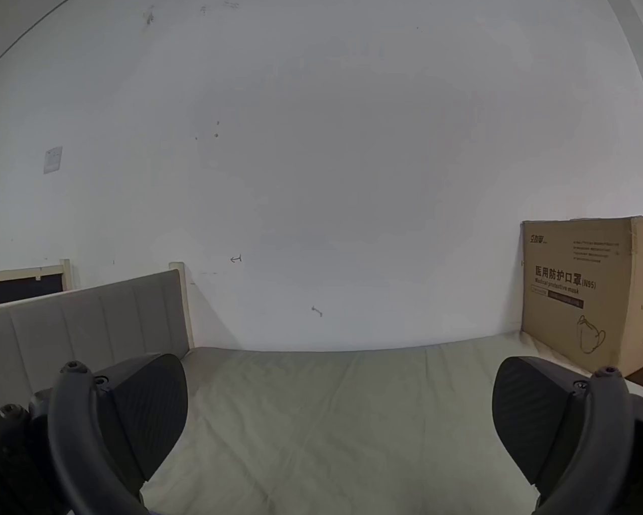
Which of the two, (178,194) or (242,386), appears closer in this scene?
(242,386)

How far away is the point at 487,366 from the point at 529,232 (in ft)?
1.987

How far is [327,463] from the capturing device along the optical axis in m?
0.521

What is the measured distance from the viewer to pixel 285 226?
115.0 centimetres

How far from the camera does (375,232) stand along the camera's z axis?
1120 millimetres

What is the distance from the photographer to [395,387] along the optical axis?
0.820 m

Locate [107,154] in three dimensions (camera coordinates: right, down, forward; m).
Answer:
(-1.158, -0.505, 1.194)

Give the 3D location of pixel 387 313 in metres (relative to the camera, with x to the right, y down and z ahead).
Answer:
(0.268, 0.234, 1.148)

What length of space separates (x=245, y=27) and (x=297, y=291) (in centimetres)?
129.1

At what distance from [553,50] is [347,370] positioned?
1.885 meters

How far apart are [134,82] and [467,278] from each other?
1.936 meters

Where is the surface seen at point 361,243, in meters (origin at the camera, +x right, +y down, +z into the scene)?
(0.157, -0.053, 1.130)

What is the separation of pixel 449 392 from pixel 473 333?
1.612 ft

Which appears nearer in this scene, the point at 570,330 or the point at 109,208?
the point at 570,330

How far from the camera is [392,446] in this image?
55.3 cm

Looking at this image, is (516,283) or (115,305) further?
(516,283)

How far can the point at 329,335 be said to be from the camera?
46.33 inches

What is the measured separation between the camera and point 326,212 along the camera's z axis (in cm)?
112.9

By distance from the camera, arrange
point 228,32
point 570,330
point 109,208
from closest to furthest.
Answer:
point 570,330
point 228,32
point 109,208

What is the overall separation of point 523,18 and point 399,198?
4.311ft

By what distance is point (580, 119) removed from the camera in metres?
0.948

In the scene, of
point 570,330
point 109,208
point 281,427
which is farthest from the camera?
point 109,208

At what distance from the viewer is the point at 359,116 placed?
1.075m
